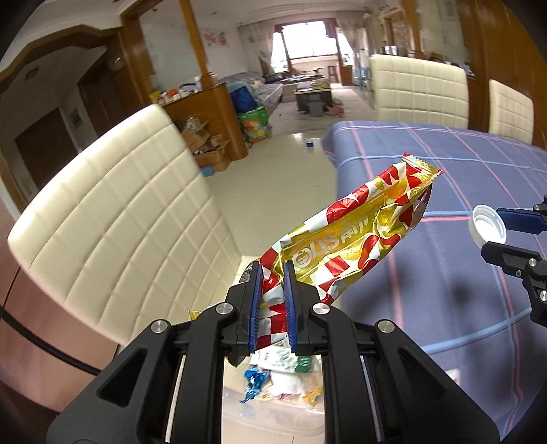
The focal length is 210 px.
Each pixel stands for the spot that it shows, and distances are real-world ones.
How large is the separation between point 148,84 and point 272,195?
1927 mm

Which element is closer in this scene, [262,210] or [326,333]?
[326,333]

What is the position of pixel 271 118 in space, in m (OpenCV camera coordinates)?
(-0.024, -1.647, 3.174)

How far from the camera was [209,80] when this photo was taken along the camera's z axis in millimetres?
1702

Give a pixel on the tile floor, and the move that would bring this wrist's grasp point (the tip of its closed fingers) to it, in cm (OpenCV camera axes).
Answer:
(274, 191), offset (0.8, -25.7, 155.1)

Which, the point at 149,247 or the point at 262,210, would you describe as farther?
the point at 262,210

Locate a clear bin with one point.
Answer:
(274, 410)

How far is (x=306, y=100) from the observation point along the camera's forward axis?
112.20 inches

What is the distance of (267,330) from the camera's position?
4.00 inches

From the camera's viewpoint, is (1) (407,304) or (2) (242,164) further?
(2) (242,164)

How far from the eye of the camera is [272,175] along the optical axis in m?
1.872

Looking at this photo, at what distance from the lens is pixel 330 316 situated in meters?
0.072

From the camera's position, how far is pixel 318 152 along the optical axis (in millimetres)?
2025

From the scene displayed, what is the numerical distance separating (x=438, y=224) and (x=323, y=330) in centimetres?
24.7

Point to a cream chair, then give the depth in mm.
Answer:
(130, 219), 292 mm

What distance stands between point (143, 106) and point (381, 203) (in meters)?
2.583

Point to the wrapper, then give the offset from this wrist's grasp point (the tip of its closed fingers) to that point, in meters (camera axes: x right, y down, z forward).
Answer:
[359,232], offset (0.057, -0.026, -0.001)

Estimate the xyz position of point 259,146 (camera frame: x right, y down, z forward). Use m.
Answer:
(-0.165, -0.878, 2.427)

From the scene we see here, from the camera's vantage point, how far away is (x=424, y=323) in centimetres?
14.2

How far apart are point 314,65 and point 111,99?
16.198ft

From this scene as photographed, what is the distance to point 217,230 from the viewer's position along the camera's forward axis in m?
0.510
